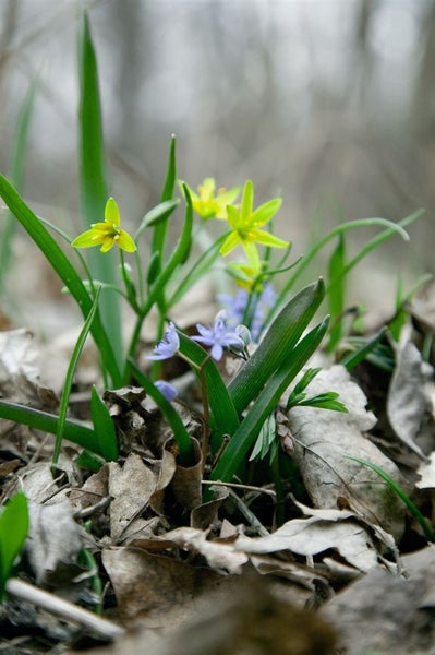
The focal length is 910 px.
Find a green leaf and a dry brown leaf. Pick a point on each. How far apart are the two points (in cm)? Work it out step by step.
Green leaf: at (95, 181), depth ≈ 32.4 cm
Dry brown leaf: at (337, 449), depth ≈ 27.0 cm
Offset in the image plane ≈ 11.7 cm
Depth offset = 32.4 - 27.0 = 5.4 cm
Total distance = √(offset in the image plane² + depth offset²) = √(11.7² + 5.4²) = 12.9 cm
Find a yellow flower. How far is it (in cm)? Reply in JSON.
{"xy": [251, 226], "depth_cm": 28.4}
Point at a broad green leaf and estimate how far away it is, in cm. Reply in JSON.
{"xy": [265, 405], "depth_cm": 25.0}
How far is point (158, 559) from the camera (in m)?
0.231
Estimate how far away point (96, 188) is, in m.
0.324
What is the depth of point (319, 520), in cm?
24.6
